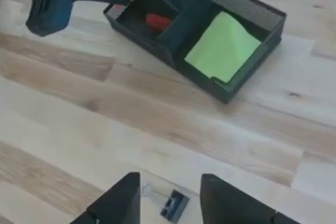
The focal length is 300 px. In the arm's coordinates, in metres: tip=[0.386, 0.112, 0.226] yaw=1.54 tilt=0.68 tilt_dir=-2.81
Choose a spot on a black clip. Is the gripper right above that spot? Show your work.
Black clip: pixel (175, 207)
Going straight down, the gripper lands at: (214, 206)
Offset right in the image ~ -0.043 m
Offset up in the image ~ -0.001 m
Image right, in the arm's axes = (cos(yaw), sin(yaw)) = (cos(1.54), sin(1.54)) = (0.031, 1.000)
Image up, in the arm's axes = (-sin(yaw), cos(yaw)) = (-1.000, 0.031)
Move = offset right * image right + offset up * image up = -0.043 * (0.031, 1.000) + (-0.001) * (-1.000, 0.031) = (0.000, -0.043) m
Goal = tip + move = (0.386, 0.112) + (0.000, -0.043) = (0.386, 0.069) m
Length of the move = sqrt(0.000**2 + (-0.043)**2) = 0.043 m
Lined up (within 0.02 m)? 0.043 >= 0.02, so no
